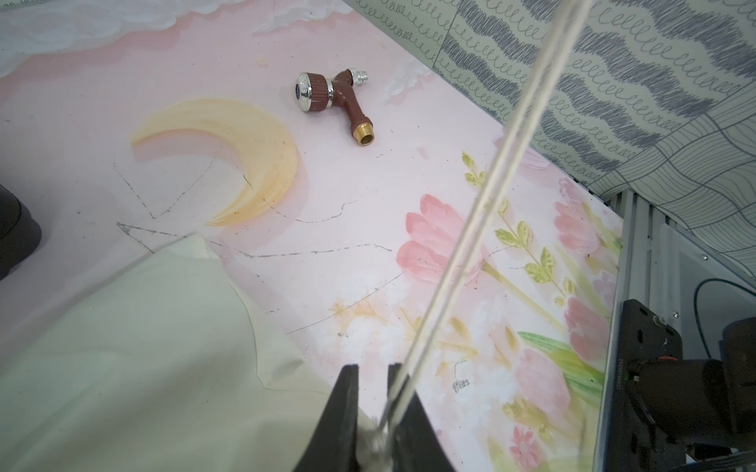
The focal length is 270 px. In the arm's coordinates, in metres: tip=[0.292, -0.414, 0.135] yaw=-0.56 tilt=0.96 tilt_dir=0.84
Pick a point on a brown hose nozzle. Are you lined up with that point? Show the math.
Brown hose nozzle: at (321, 92)
Where the gripper would land if lowered straight down: (334, 377)
Gap right in the picture ≈ -0.034 m
Gap up in the picture ≈ 0.270 m
Picture right, in the arm's axes = (cos(yaw), sin(yaw)) = (cos(-0.56), sin(-0.56)) = (0.847, -0.531)
Picture up, in the arm's axes = (-sin(yaw), cos(yaw)) = (0.531, 0.847)
Move = gap right × picture right + gap up × picture up = -0.034 × (0.847, -0.531) + 0.270 × (0.531, 0.847) = (0.115, 0.247) m
Target = tip + move = (0.292, -0.414) + (0.115, 0.247) = (0.407, -0.167) m
Distance to move = √(0.115² + 0.247²) = 0.272 m
Lined up (within 0.02 m)? 0.272 ≥ 0.02, so no
